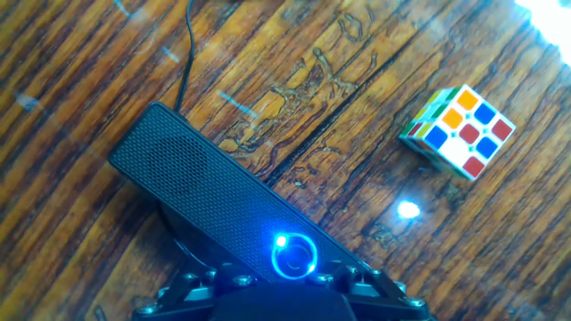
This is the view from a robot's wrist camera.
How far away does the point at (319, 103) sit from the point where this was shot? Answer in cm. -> About 36.8 cm.
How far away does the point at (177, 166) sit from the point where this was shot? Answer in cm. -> About 30.3 cm.
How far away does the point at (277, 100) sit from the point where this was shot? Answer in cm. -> About 36.5 cm.
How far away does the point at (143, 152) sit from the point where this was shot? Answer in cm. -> About 30.0 cm.
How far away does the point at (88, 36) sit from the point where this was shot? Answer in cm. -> About 35.0 cm.
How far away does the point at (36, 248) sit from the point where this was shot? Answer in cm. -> About 35.8 cm.
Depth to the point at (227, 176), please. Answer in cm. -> About 30.7 cm.
